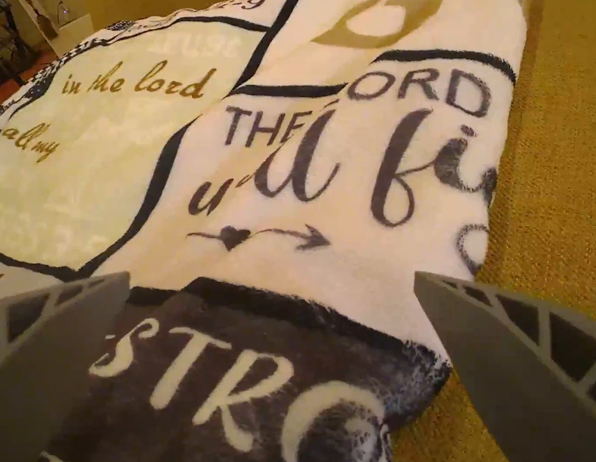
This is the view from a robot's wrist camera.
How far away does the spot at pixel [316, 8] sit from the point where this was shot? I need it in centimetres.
Roughly 40.1 centimetres.
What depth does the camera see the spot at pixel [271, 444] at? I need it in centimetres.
Roughly 12.3 centimetres.
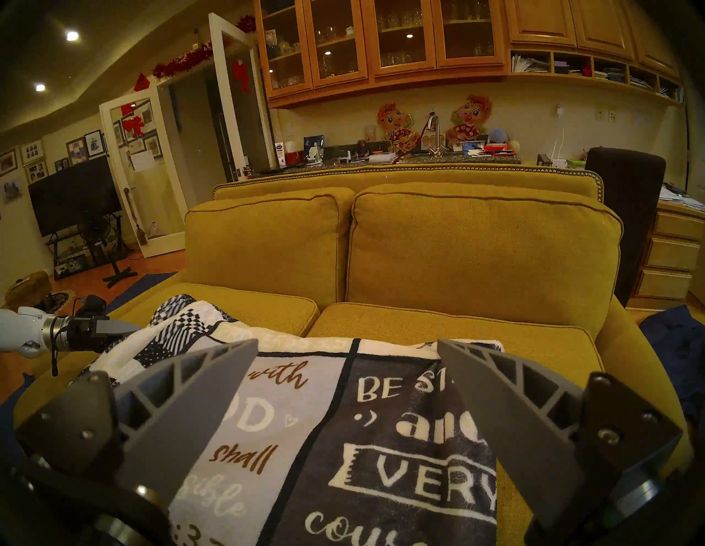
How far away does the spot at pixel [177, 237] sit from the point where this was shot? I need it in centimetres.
Roughly 330.5 centimetres.
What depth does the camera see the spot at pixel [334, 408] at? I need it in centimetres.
Roughly 30.3 centimetres.
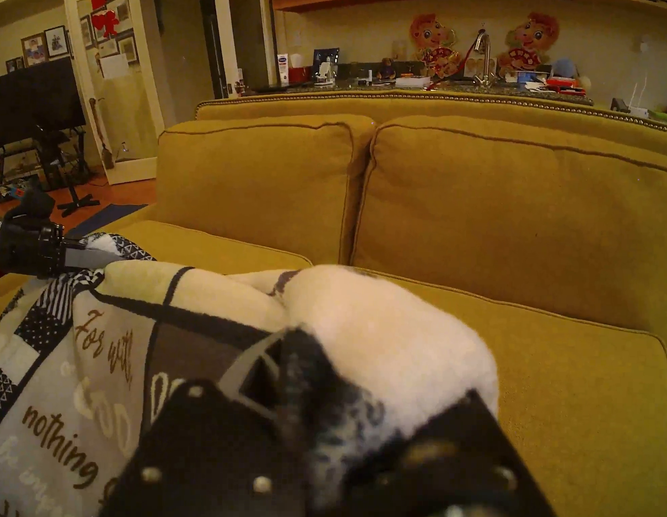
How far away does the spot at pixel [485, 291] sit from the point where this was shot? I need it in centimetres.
Roughly 52.9 centimetres.
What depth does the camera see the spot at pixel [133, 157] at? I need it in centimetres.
Roughly 338.6 centimetres.
